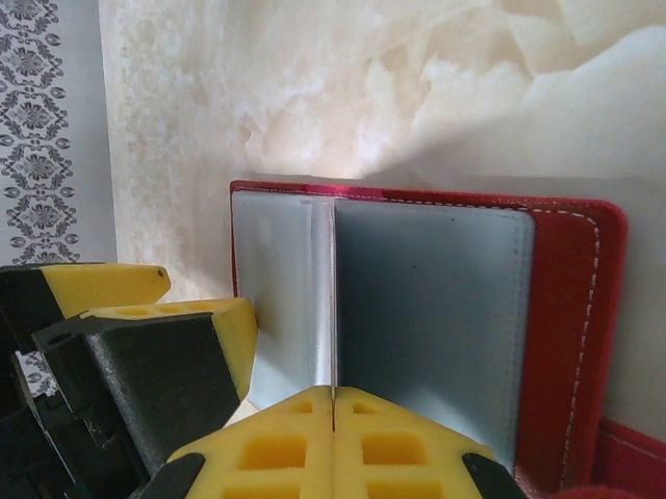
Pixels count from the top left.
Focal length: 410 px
How far is pixel column 615, row 155 from where the picture was taken?
=> 73 mm
distance from camera to pixel column 625, row 122?
=> 71 mm
distance from camera to pixel column 649, row 289?
=> 70 mm
What's the distance to pixel column 265, row 384 from the camera position?
=> 172 mm
i need the depth for pixel column 403, row 161
=> 113 mm
depth check: pixel column 199, row 143 vs pixel column 1, row 137, which is farther
=> pixel column 1, row 137
